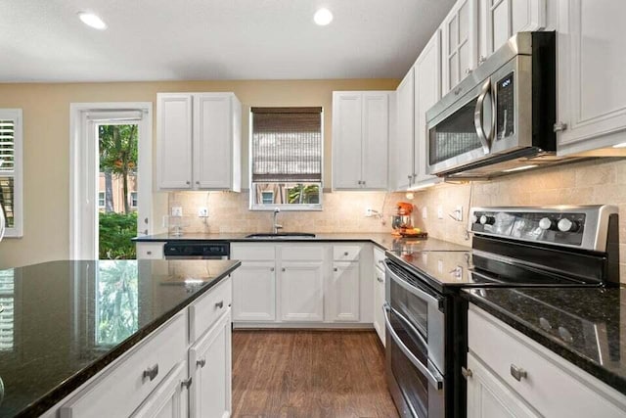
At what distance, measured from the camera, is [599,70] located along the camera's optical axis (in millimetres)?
962

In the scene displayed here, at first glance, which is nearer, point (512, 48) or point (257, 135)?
point (512, 48)

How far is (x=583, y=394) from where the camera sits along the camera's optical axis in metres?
0.65

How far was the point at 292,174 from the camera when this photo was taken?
3.71 metres

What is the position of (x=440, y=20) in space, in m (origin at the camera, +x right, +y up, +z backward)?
(0.98, 1.45, -2.56)

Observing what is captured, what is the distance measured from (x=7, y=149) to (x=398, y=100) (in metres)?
4.35

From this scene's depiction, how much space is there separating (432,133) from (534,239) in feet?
2.96

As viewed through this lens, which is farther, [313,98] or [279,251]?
[313,98]

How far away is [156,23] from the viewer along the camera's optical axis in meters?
2.61

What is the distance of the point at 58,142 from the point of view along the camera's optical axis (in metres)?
3.79

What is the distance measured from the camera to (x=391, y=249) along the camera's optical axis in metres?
2.28

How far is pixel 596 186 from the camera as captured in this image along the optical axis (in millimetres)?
1283

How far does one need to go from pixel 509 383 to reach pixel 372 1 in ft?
7.91

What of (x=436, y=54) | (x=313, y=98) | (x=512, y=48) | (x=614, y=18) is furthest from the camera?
(x=313, y=98)

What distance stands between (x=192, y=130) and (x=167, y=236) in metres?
1.09

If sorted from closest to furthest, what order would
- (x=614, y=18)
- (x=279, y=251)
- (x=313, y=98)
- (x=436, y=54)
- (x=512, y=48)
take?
(x=614, y=18) < (x=512, y=48) < (x=436, y=54) < (x=279, y=251) < (x=313, y=98)

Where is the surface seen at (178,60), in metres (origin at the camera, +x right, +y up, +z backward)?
(-1.31, 1.44, -3.25)

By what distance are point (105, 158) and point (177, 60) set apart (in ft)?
5.10

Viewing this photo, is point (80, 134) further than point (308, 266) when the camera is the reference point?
Yes

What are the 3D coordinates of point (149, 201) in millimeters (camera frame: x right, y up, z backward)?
(-1846, 88, -3764)

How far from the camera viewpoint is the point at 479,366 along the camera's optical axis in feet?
3.48

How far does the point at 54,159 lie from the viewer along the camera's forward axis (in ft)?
12.4

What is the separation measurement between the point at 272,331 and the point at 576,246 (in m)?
2.58
